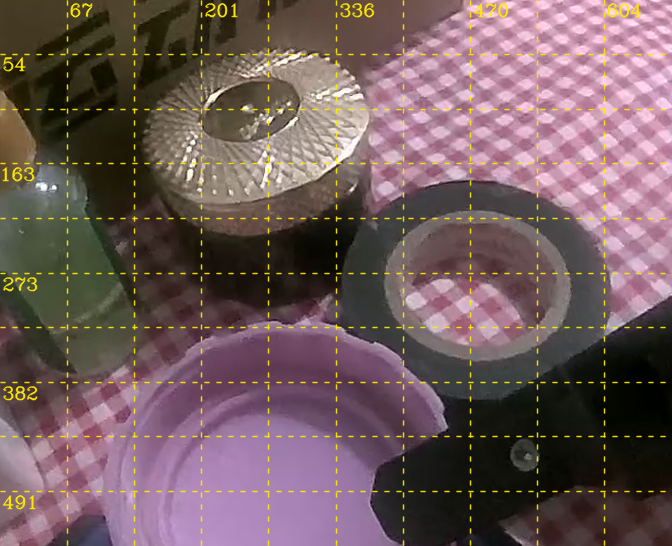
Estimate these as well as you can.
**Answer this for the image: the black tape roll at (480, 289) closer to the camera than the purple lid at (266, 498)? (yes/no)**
No

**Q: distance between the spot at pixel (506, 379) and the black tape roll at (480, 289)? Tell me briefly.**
approx 3.6cm

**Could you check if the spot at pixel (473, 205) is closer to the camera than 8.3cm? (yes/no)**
No

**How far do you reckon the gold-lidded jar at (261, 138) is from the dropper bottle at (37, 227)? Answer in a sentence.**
It comes to 5.6cm.

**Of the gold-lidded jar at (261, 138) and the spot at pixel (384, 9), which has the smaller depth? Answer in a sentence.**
The nearer one is the gold-lidded jar at (261, 138).

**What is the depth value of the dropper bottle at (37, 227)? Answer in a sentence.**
The depth is 16.3cm.

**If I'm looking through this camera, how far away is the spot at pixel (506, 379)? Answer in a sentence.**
That's 17.5cm.

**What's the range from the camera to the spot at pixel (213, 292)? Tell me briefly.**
Close to 21.4cm.

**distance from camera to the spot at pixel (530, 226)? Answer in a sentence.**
I'd estimate 20.0cm.

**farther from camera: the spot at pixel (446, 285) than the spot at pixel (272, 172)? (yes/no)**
Yes

